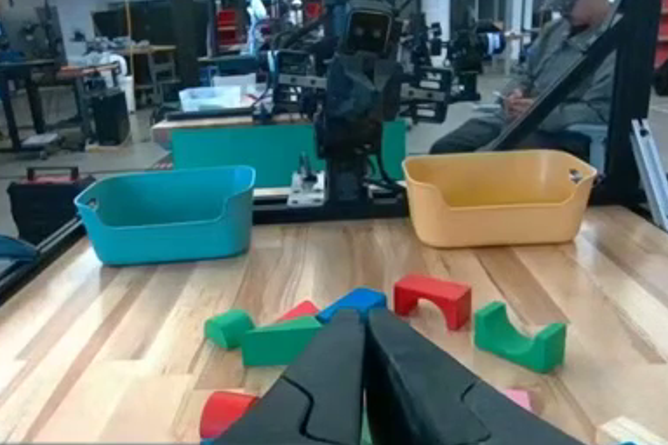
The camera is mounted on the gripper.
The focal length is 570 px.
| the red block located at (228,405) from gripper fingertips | 28.3 cm. |
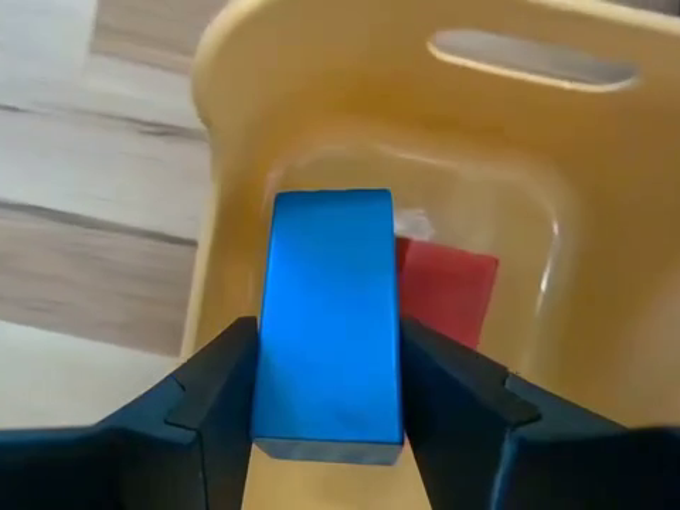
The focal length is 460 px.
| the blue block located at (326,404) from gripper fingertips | 2.4 cm. |
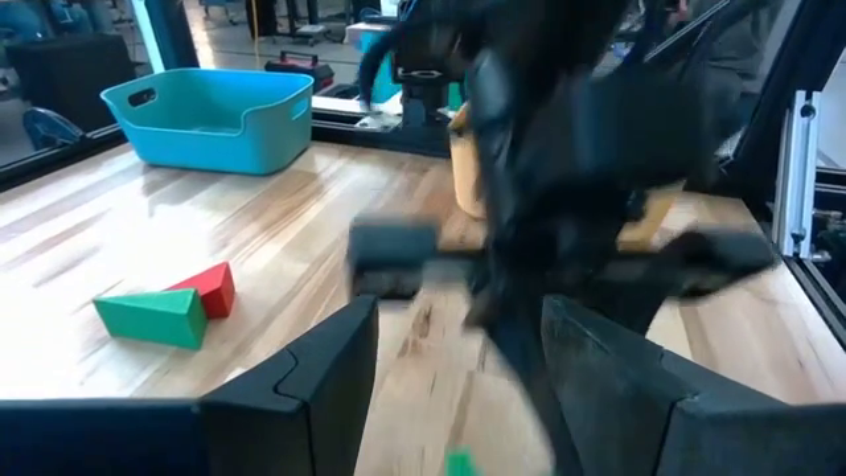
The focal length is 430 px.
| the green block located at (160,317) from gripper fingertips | 22.5 cm. |
